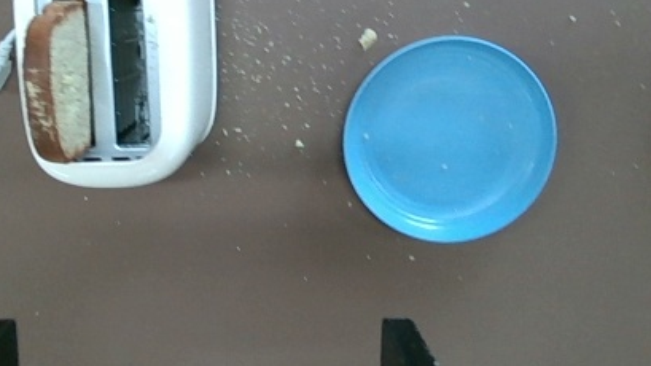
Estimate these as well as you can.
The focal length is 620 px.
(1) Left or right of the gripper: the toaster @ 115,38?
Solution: left
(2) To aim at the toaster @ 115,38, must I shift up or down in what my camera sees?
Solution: up
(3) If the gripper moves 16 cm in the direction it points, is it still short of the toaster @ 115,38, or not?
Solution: yes
